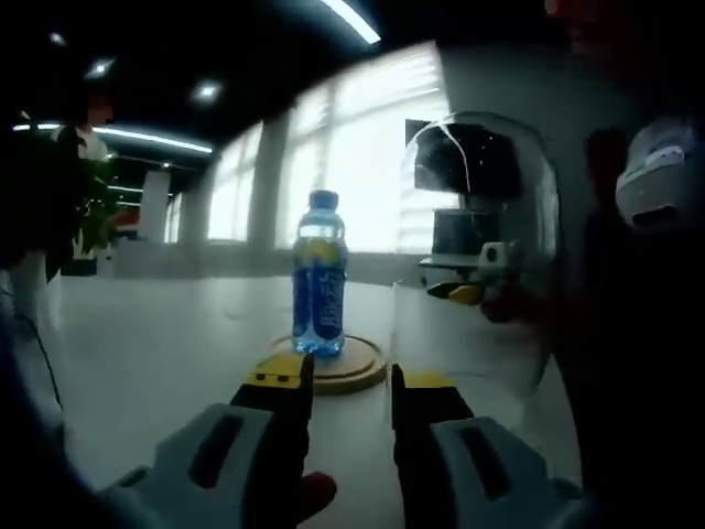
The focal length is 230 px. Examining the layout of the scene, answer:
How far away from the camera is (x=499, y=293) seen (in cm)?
33.6

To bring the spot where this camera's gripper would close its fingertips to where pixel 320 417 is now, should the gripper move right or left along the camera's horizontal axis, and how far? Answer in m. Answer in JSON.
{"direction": "left", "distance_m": 0.033}

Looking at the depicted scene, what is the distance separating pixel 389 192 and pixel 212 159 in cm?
409.6

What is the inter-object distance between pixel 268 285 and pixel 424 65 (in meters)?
1.972

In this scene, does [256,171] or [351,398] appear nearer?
[351,398]

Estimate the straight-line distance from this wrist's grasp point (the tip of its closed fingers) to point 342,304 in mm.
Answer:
167

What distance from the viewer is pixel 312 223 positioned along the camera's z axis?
0.902 ft

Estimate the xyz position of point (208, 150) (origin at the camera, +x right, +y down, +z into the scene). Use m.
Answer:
(-2.766, -1.963, 3.305)

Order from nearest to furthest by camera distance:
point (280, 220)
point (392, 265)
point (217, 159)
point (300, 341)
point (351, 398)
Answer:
point (351, 398) < point (300, 341) < point (392, 265) < point (280, 220) < point (217, 159)

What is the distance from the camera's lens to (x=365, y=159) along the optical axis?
171.3cm

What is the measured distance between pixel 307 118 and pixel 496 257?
8.082ft

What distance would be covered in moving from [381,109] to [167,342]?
6.499 ft

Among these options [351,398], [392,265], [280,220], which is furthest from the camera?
[280,220]

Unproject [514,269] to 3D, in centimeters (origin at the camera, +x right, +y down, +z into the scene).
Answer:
(27.0, 2.1, 33.8)

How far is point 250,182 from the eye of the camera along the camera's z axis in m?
2.727

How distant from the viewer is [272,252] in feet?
7.645

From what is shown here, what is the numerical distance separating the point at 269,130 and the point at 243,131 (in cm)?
86.5

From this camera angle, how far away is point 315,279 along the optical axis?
0.270 metres

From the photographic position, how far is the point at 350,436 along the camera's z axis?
15.1 centimetres

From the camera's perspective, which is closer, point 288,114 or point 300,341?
point 300,341

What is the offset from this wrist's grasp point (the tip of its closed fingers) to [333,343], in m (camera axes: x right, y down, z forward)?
(-0.030, 0.059, 0.156)

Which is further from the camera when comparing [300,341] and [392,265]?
[392,265]

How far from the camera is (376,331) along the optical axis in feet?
1.466

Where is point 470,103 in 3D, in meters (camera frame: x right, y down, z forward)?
(0.758, -1.043, 1.189)

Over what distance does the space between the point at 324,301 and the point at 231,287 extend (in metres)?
0.740

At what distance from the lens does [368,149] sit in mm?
1696

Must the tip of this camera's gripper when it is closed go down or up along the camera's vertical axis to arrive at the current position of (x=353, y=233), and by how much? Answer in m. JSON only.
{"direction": "up", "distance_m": 0.232}
